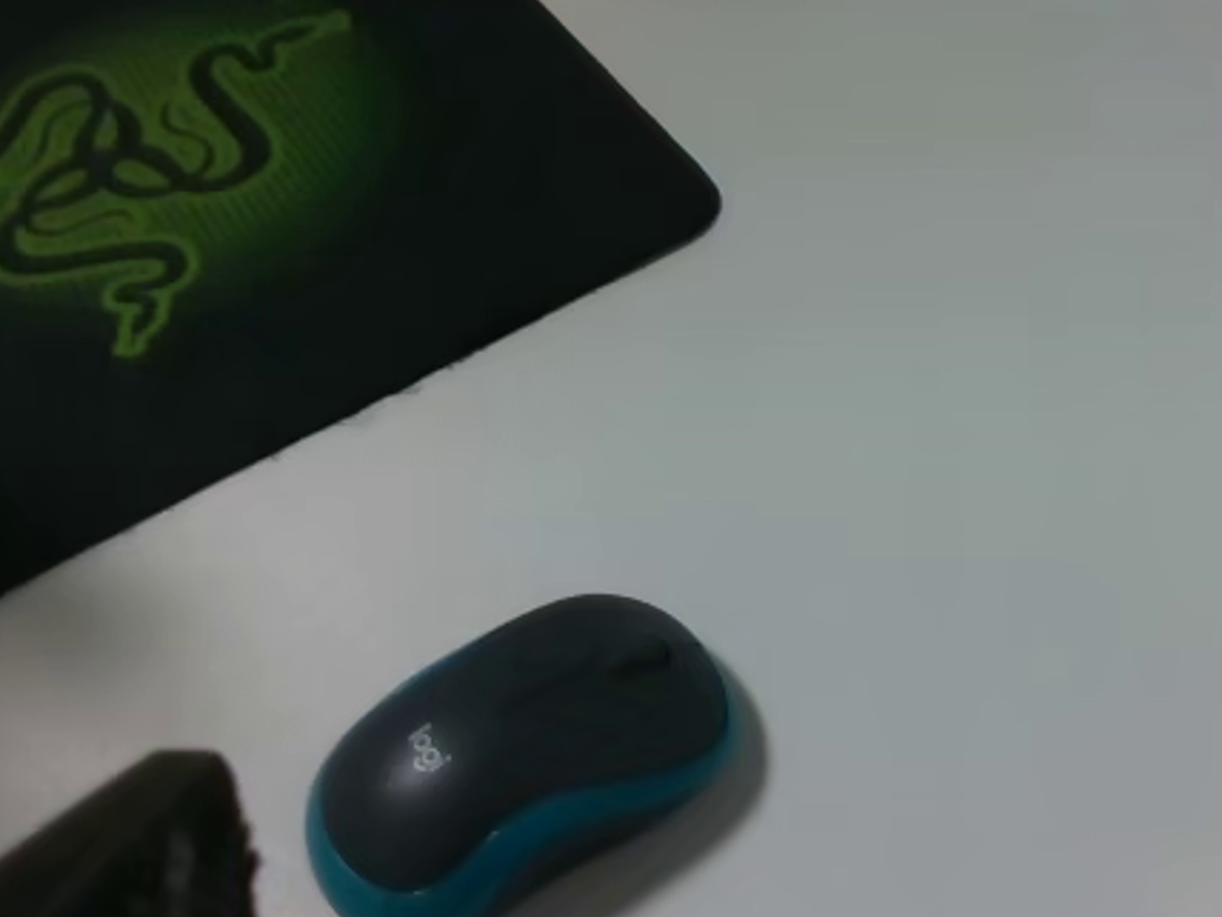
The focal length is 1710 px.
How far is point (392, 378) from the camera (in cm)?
48.7
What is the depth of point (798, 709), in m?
0.414
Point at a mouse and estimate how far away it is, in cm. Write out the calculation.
Pixel: (541, 747)
Endpoints: (318, 878), (703, 648)
Size in pixels = √((703 − 318)² + (878 − 648)²) = 448 px
Actual size ≈ 9.7 cm
Depth = focal length × actual size ÷ size in pixels = 1710 × 9.7 ÷ 448 = 37.0 cm
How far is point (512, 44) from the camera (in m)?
0.571
